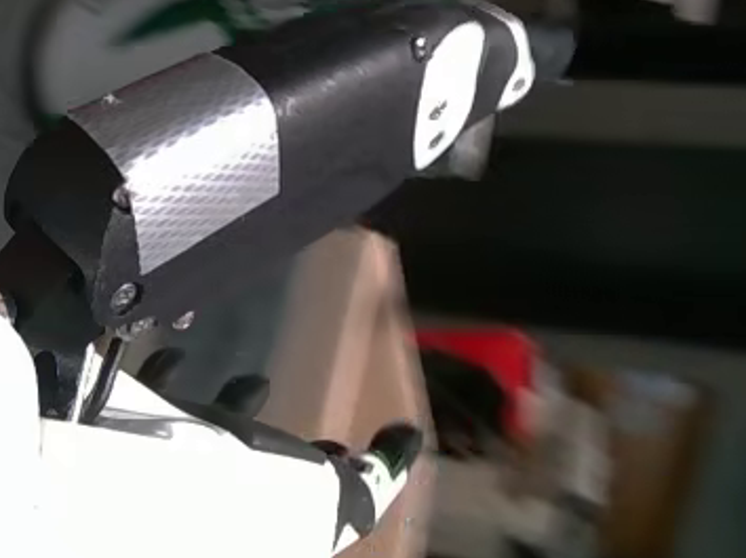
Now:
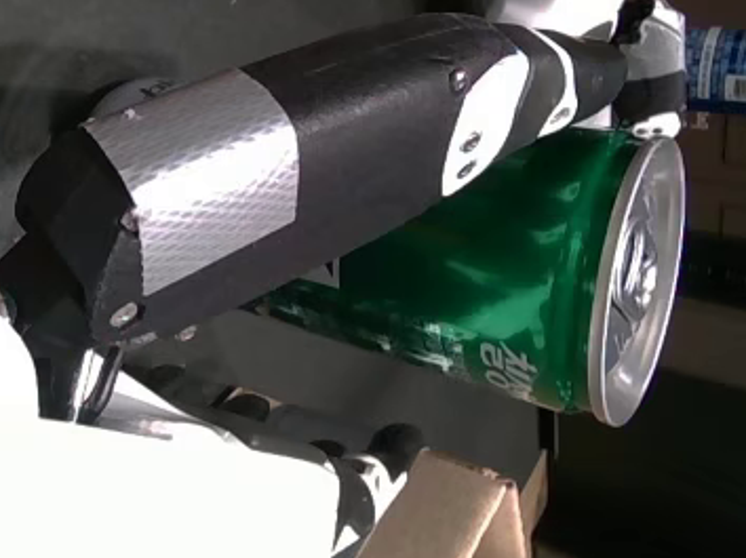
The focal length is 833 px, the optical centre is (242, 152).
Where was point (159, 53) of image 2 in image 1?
out of view
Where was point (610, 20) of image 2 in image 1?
out of view
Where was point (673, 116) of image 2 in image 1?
out of view
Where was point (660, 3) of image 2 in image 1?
out of view
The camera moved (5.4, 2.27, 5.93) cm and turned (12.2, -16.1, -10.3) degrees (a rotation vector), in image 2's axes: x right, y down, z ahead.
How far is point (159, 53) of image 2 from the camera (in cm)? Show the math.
Same point in image 1: out of view, so can't triangulate
Depth ≈ 23.2 cm
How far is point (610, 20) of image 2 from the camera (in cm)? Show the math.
Same point in image 1: out of view, so can't triangulate
Depth ≈ 33.9 cm
